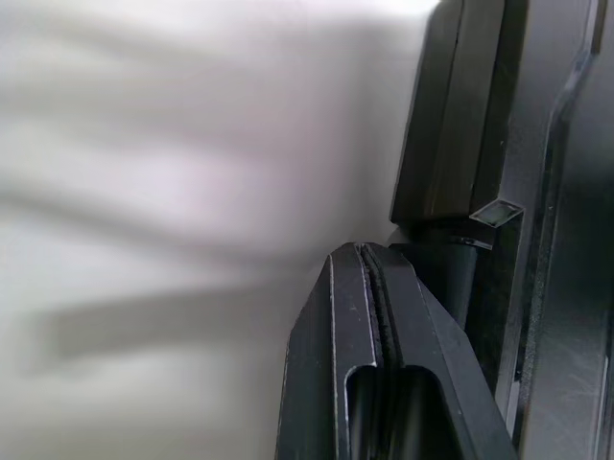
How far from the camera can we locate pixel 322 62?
10.7 cm

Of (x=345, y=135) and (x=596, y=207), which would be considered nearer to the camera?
(x=596, y=207)

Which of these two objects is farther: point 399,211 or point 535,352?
point 399,211

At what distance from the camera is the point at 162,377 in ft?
0.277

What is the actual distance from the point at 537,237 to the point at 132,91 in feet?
0.311

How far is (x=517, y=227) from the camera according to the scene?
75 mm

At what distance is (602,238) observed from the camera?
0.263 feet

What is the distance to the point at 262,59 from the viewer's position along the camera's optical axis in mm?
101

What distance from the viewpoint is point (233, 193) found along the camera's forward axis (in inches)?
3.70

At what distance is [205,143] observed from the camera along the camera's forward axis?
9.3cm

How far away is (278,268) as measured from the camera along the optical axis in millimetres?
95

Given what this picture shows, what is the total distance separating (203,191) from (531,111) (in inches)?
2.90

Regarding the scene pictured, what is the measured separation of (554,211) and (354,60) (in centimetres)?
6.7

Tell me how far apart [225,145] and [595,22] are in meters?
0.089

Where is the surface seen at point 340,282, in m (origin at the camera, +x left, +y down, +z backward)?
(-0.007, 0.010, -0.071)

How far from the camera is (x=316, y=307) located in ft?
0.224

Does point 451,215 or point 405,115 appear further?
point 405,115

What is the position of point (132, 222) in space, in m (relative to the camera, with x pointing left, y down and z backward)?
(0.038, -0.002, -0.085)

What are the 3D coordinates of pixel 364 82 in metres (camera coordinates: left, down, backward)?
(-0.018, -0.043, -0.111)

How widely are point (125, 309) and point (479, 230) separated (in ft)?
0.255

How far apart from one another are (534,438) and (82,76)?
0.121 meters
